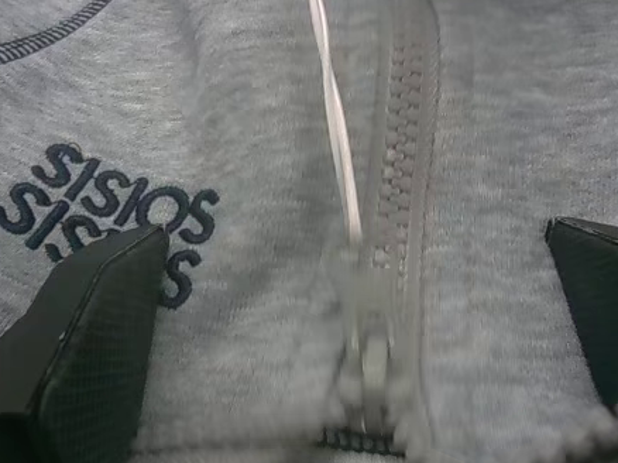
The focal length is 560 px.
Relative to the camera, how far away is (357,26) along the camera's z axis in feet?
0.402

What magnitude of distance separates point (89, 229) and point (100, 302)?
0.036 meters

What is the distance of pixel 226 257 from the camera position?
10.0cm

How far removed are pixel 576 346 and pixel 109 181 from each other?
89 mm

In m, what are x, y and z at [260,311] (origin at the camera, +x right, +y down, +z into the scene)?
(-0.008, 0.014, 0.097)

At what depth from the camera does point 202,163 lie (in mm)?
109

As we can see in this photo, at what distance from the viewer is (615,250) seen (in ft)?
0.273

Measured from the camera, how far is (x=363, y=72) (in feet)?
0.384

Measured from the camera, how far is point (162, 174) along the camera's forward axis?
109mm

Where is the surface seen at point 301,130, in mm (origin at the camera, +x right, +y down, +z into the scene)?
(-2, -20, 108)

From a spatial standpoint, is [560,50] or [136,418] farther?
[560,50]

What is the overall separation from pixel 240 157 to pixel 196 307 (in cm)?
3.0

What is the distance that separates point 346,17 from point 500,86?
0.037m

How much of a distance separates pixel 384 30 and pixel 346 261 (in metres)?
0.056

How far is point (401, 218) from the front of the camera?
4.10 inches

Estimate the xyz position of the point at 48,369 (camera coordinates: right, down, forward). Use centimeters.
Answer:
(-2.9, 1.5, 6.1)

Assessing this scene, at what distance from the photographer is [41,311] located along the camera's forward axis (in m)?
0.068

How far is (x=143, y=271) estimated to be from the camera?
3.41 inches

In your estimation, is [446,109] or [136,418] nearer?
[136,418]

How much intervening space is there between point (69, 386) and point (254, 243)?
0.143 feet
